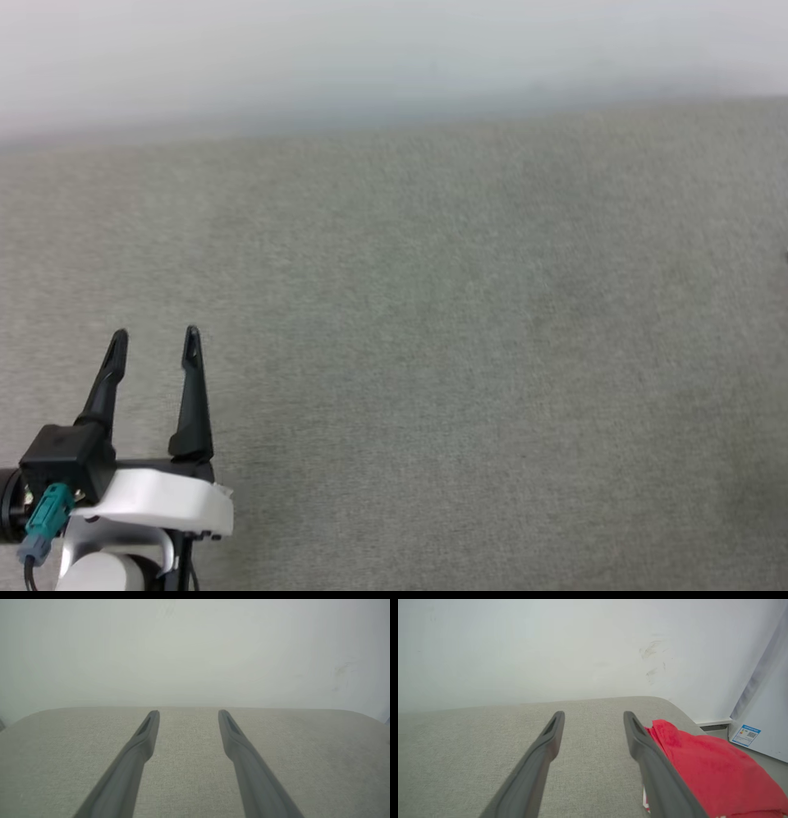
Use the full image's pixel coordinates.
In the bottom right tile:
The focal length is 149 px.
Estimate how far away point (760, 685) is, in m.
0.611
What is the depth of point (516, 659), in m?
0.542
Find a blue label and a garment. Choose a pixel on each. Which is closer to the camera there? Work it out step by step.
Blue label: pixel (745, 734), depth ≈ 71.9 cm
Garment: pixel (705, 769), depth ≈ 21.0 cm
Comparison: 21.0 < 71.9
Answer: garment
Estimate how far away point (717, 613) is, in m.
0.516
